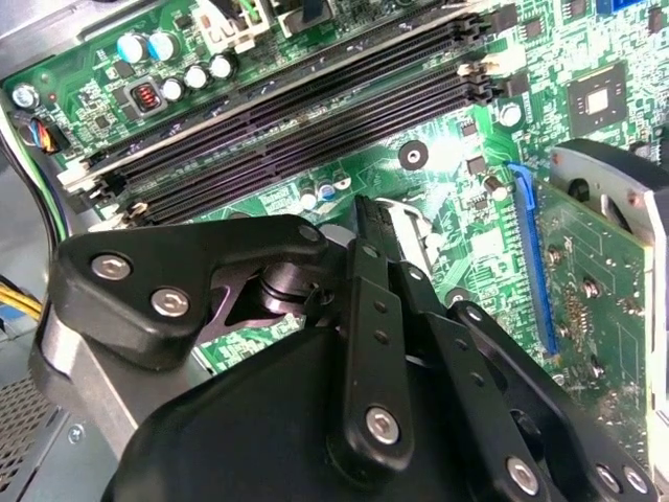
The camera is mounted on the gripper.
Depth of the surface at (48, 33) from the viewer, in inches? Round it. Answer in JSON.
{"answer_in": 5}
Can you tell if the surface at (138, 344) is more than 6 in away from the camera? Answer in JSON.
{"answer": false}
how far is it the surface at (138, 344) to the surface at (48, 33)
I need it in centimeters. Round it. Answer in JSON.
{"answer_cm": 13}
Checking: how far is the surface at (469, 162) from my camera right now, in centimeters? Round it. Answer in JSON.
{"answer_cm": 16}
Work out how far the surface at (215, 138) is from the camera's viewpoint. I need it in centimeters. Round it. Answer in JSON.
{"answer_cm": 15}
